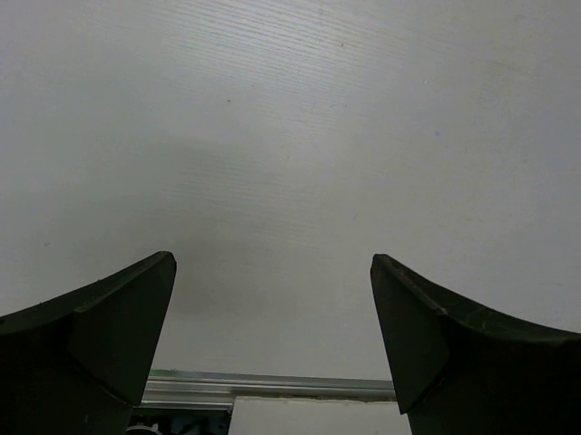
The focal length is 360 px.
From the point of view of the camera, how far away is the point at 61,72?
296 millimetres

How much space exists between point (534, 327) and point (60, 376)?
0.103m

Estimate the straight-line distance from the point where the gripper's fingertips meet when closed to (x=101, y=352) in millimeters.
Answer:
73

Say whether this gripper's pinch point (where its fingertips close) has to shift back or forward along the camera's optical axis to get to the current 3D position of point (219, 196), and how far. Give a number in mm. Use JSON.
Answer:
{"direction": "forward", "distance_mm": 198}

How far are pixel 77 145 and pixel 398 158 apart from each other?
1.003ft

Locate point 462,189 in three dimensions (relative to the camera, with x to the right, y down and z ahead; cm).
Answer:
(19.7, -3.4, 38.9)

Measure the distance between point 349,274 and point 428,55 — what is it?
0.774 ft

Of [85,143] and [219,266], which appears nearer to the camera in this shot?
[85,143]

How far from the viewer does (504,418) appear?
0.063 metres

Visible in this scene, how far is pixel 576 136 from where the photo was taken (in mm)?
395

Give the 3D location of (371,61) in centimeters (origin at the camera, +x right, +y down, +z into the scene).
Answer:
(8.3, -15.1, 33.5)

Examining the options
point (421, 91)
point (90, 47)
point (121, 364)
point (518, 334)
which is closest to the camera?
point (518, 334)

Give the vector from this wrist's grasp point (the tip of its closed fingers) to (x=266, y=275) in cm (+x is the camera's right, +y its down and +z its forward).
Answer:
(-1.3, 4.2, 23.0)

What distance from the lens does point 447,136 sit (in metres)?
0.369

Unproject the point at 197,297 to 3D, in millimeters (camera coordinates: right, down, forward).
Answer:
(-90, 81, 374)

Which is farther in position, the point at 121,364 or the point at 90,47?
the point at 90,47

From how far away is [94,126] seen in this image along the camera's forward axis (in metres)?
0.312

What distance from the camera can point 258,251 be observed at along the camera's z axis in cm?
37.0

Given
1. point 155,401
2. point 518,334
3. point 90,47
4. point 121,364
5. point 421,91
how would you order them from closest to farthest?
point 518,334 < point 121,364 < point 90,47 < point 421,91 < point 155,401

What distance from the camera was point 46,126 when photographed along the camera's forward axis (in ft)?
1.003

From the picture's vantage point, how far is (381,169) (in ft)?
1.205

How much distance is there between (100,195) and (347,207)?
9.48 inches

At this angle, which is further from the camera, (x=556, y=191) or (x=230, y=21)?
(x=556, y=191)

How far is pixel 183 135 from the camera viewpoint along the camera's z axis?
0.326 metres

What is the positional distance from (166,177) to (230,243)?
0.089 metres

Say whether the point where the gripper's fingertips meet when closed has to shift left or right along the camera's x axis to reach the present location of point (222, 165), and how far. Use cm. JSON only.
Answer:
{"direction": "left", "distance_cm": 5.2}

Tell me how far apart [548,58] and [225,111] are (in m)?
0.335
